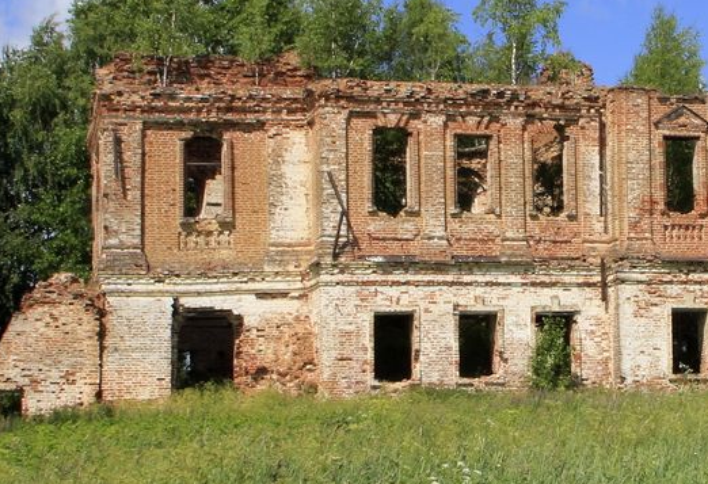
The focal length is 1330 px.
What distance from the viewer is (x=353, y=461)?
432 inches

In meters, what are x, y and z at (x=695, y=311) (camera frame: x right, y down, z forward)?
(6.60, 1.34, 25.26)

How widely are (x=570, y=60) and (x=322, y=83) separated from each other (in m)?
12.6

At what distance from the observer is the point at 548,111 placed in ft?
82.5

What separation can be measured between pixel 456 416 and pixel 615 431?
14.7 feet

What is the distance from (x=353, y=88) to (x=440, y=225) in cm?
302

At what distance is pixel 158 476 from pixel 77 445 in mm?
8101

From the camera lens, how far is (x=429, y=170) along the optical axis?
24741 mm

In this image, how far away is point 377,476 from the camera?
1022cm

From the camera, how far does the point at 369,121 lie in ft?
81.6

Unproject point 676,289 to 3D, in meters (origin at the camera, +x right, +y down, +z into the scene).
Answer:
(5.97, 0.88, 24.24)

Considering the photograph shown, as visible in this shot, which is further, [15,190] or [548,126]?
[15,190]

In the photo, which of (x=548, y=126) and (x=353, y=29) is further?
(x=353, y=29)

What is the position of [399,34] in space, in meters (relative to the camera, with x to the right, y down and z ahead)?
(1.46, -6.64, 42.51)

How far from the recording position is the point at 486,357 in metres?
28.4

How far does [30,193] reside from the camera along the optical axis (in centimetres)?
3641

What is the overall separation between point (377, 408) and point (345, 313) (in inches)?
135

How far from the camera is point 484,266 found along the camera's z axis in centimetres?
2437

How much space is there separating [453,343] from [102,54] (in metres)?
19.4

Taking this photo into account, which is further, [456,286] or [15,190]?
[15,190]

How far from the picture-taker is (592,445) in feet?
40.1
